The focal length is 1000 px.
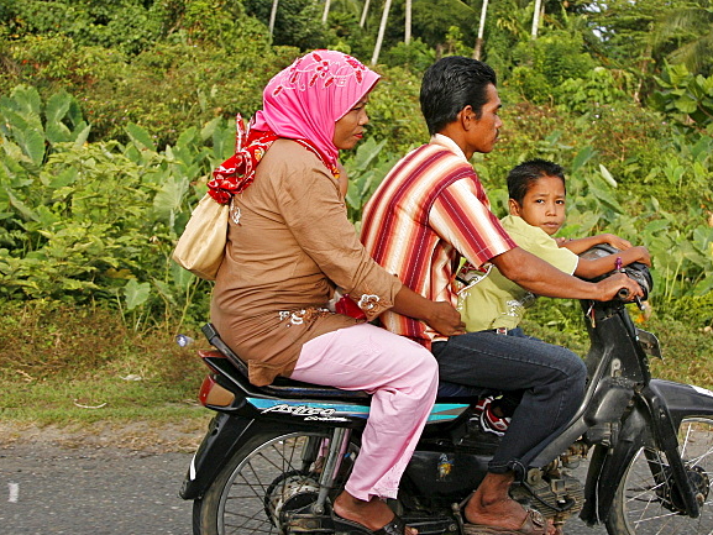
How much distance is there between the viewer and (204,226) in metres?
3.23

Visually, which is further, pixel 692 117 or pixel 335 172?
pixel 692 117

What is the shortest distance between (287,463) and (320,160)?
107 cm

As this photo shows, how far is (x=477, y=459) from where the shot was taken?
138 inches

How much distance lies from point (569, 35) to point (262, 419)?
26075mm

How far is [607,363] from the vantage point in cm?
359

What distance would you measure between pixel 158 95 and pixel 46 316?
610 cm

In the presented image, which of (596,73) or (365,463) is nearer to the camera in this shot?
(365,463)

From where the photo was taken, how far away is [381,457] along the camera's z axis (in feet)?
10.7

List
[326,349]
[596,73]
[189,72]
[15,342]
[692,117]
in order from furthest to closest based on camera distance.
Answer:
1. [596,73]
2. [692,117]
3. [189,72]
4. [15,342]
5. [326,349]

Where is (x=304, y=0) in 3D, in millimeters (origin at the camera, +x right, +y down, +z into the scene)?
(-1868, -9598, 35637)

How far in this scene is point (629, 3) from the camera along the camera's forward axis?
41.3 m

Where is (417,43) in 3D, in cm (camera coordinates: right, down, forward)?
(232, -858, 3802)

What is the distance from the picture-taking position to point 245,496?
11.3 ft

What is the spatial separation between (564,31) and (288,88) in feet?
98.8

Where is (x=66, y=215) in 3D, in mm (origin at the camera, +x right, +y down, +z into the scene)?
(-2069, -373, 7187)

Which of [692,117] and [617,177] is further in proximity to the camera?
[692,117]

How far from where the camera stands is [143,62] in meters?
13.9

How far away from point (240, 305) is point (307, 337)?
0.77ft

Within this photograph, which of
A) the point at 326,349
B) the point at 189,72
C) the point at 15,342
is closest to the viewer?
the point at 326,349

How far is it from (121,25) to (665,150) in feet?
35.0

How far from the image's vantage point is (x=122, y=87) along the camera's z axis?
40.5 ft

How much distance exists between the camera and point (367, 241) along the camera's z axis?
11.0 ft
